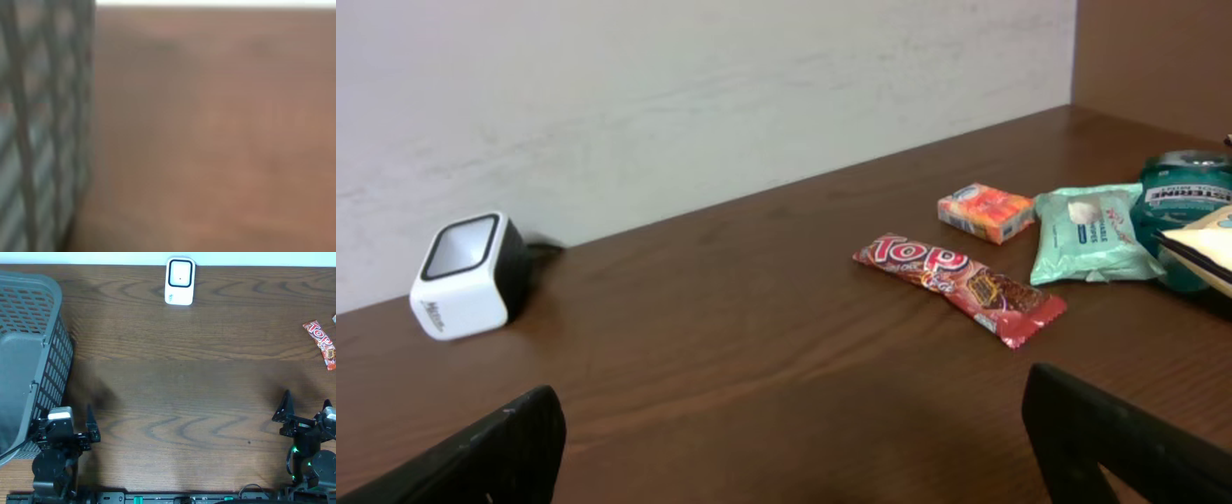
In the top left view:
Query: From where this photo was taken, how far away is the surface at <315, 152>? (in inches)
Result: 16.3 in or so.
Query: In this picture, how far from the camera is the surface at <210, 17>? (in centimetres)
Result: Approximately 59.8 cm.
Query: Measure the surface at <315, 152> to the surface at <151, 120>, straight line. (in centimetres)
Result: It's about 12.9 cm.
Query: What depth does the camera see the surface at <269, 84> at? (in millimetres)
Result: 490 mm from the camera.
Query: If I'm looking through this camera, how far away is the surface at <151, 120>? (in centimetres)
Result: Estimated at 44.5 cm.
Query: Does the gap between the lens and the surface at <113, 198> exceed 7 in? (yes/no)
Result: yes
